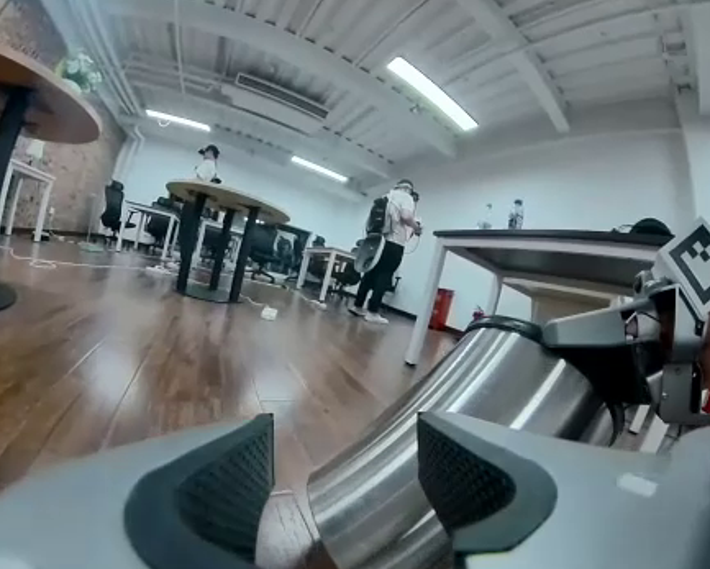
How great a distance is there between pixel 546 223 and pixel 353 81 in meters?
2.85

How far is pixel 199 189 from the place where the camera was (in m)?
1.42

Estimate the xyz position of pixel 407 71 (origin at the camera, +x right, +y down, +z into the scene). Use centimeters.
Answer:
(49.7, -199.0, 189.2)

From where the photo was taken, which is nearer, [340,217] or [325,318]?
[325,318]

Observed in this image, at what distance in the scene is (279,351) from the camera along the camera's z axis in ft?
3.33

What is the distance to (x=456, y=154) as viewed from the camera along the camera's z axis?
3602 millimetres

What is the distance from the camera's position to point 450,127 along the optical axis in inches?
129.28

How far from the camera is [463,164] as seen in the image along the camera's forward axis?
139.99 inches

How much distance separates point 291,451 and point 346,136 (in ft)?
16.60

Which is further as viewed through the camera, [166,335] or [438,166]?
[438,166]

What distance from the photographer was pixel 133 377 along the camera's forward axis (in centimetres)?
47.7

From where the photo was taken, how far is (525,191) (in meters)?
2.69

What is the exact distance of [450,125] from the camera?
10.641 feet

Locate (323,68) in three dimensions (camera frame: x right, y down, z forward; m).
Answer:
(-0.345, -2.560, 2.389)

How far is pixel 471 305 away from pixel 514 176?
182.9 cm

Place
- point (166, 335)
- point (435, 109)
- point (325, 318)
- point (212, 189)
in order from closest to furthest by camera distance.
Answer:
point (166, 335) → point (212, 189) → point (325, 318) → point (435, 109)

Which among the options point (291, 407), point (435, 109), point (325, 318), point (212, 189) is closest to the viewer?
point (291, 407)

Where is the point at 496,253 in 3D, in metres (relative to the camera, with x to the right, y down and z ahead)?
(0.719, -0.164, 1.170)

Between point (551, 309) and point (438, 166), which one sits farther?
point (438, 166)

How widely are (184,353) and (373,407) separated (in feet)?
2.15

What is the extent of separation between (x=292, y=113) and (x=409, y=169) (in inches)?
96.86

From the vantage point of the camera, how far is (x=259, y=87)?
2798mm

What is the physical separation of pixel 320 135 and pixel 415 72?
9.020ft
